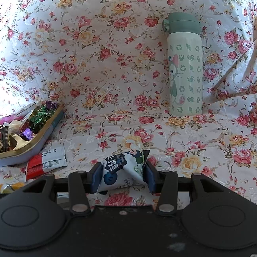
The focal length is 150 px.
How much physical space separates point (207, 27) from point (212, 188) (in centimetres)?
27.0

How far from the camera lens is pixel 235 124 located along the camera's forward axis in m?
0.186

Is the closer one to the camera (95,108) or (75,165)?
(75,165)

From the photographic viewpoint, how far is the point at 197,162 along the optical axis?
15.1 cm

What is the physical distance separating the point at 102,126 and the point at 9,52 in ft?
0.919

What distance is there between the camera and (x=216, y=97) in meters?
0.247

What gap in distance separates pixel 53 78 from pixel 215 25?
14.17 inches

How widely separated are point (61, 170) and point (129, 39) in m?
0.259

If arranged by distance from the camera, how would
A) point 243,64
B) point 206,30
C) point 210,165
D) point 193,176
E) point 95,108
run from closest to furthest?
point 193,176
point 210,165
point 243,64
point 206,30
point 95,108

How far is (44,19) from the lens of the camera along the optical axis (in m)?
0.181

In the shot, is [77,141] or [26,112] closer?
[77,141]

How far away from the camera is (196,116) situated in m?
0.220

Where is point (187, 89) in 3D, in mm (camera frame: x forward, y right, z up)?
(225, 99, 64)

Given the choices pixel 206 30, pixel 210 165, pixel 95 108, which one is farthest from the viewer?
pixel 95 108

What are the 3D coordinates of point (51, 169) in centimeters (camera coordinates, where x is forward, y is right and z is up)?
(18.6, -11.1, -5.9)

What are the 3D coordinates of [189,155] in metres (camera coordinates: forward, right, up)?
(0.161, 0.072, -0.032)

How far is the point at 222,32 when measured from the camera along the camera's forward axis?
0.179 meters

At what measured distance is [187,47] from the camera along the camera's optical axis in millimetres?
199

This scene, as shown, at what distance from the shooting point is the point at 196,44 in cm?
19.6

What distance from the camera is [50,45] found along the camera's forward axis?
9.04 inches

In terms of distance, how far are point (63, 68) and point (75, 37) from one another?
0.267 feet

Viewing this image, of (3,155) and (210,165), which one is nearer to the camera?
(210,165)

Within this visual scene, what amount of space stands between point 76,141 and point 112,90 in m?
0.157
